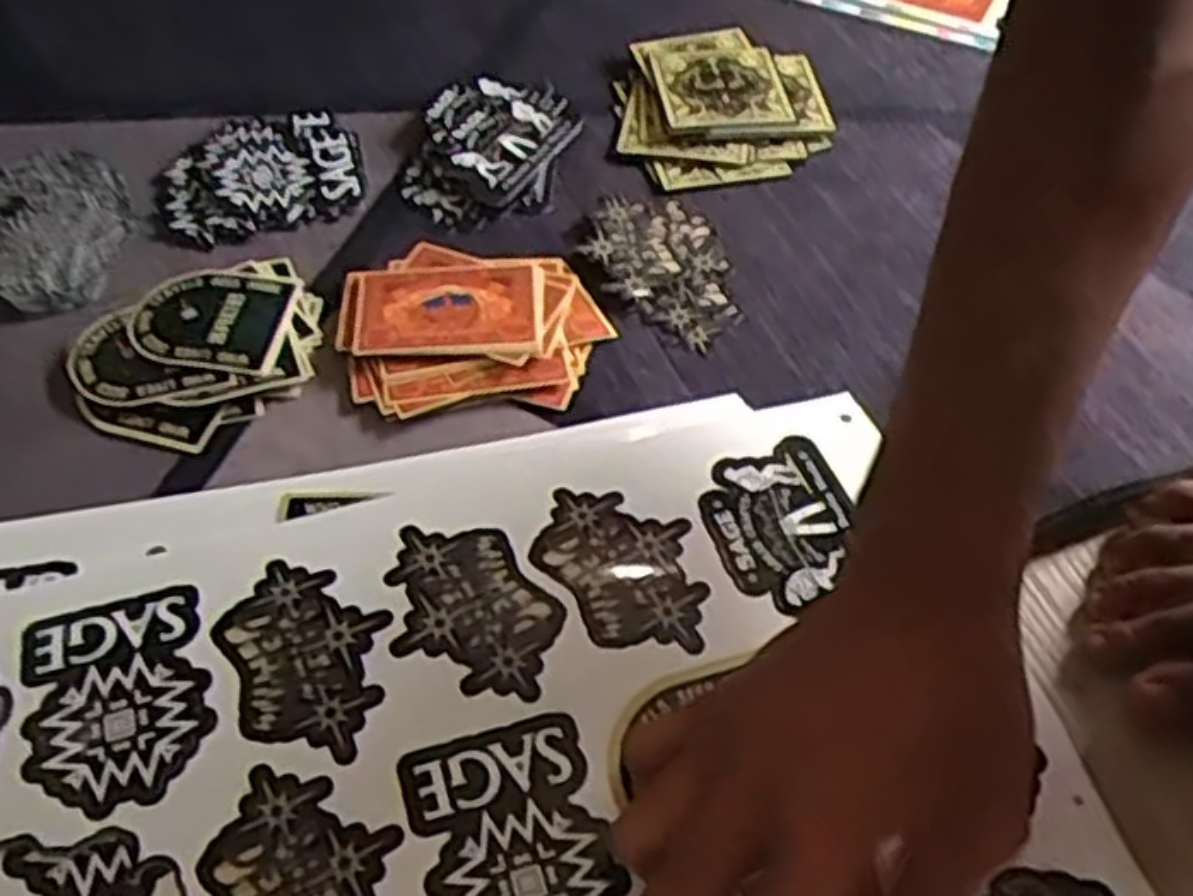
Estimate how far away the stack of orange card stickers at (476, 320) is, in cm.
49.5
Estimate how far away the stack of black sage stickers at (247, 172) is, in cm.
56.2
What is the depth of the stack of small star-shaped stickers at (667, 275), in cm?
52.6
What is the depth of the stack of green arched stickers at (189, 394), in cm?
48.8
